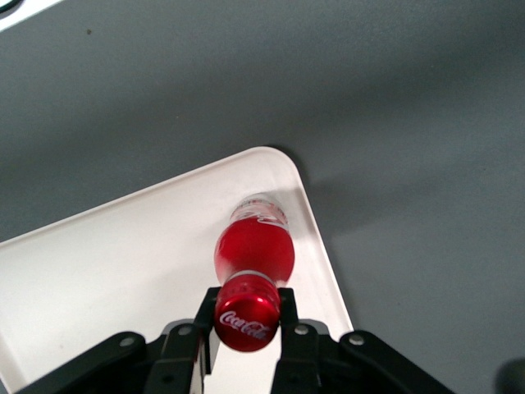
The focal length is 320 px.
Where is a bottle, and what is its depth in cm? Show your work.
Position in the image: (254, 256)
Endpoints: (216, 272), (290, 272)
Size in pixels = 290 - 216 = 74 px
Actual size ~ 4.2 cm
Depth = focal length * actual size / size in pixels = 320 * 4.2 / 74 = 18.2 cm
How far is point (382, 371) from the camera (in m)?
0.086
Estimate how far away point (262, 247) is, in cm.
17.5
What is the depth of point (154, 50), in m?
0.281
